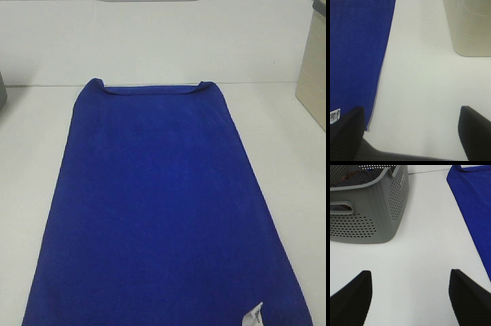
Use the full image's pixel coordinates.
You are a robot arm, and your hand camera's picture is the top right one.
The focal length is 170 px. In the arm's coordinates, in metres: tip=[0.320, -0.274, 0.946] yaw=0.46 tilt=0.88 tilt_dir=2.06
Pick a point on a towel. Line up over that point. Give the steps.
Towel: at (345, 54)
Where the gripper would land: (412, 151)
Error right in the image ≈ -0.174 m
Error up in the image ≈ 0.230 m
Image right, in the arm's axes = (cos(yaw), sin(yaw)) = (cos(0.46), sin(0.46)) = (0.896, 0.444)
Image up, in the arm's axes = (-sin(yaw), cos(yaw)) = (-0.444, 0.896)
Move = error right * image right + error up * image up = -0.174 * (0.896, 0.444) + 0.230 * (-0.444, 0.896) = (-0.258, 0.129) m
Target = tip + move = (0.320, -0.274) + (-0.258, 0.129) = (0.062, -0.145) m
Distance to move = sqrt((-0.258)^2 + 0.129^2) = 0.288 m
Lined up before the move (within 0.02 m)? 0.288 >= 0.02, so no
